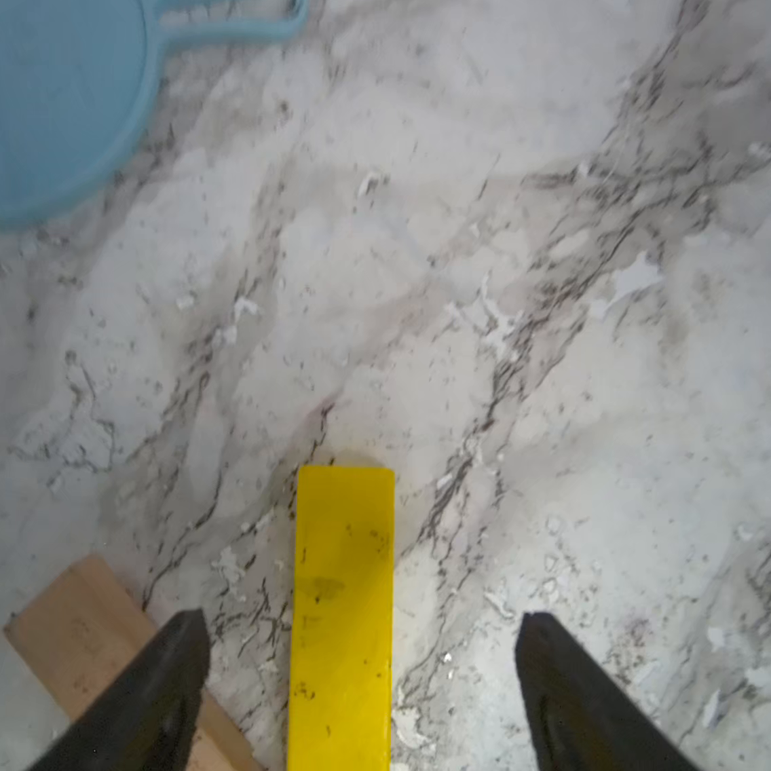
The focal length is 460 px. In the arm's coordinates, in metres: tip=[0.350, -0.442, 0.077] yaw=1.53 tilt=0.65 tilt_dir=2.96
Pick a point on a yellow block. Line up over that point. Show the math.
Yellow block: at (341, 613)
Going straight down, the gripper lands at: (344, 577)
Offset right in the picture ≈ -0.002 m
Offset up in the picture ≈ -0.010 m
Picture right, in the arm's axes = (cos(yaw), sin(yaw)) = (cos(1.53), sin(1.53)) = (0.041, 0.999)
Picture up, in the arm's axes = (-sin(yaw), cos(yaw)) = (-0.999, 0.041)
Move = offset right · picture right + offset up · picture up = -0.002 · (0.041, 0.999) + (-0.010) · (-0.999, 0.041) = (0.010, -0.002) m
Target = tip + move = (0.350, -0.442) + (0.010, -0.002) = (0.360, -0.444) m
Distance to move = √(0.010² + (-0.002)²) = 0.010 m
Lined up to begin with (within 0.02 m)? 0.010 < 0.02, so yes
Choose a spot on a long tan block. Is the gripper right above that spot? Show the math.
Long tan block: at (75, 634)
Going straight down, the gripper lands at: (344, 577)
Offset right in the picture ≈ -0.077 m
Offset up in the picture ≈ -0.012 m
Picture right, in the arm's axes = (cos(yaw), sin(yaw)) = (cos(1.53), sin(1.53)) = (0.041, 0.999)
Picture up, in the arm's axes = (-sin(yaw), cos(yaw)) = (-0.999, 0.041)
Move = offset right · picture right + offset up · picture up = -0.077 · (0.041, 0.999) + (-0.012) · (-0.999, 0.041) = (0.009, -0.077) m
Target = tip + move = (0.350, -0.442) + (0.009, -0.077) = (0.359, -0.519) m
Distance to move = √(0.009² + (-0.077)²) = 0.078 m
Lined up (within 0.02 m)? 0.078 ≥ 0.02, so no
